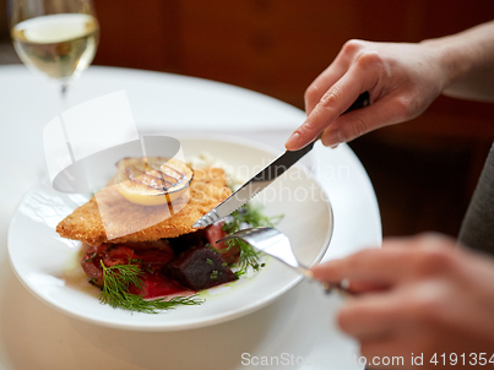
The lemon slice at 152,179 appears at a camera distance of 0.565 m.
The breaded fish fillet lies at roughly 0.558 m from the camera.
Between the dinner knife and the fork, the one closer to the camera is the fork.
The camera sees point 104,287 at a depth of 0.514 m.
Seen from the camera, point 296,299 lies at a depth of 0.536 m.
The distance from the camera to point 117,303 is 0.499 m.
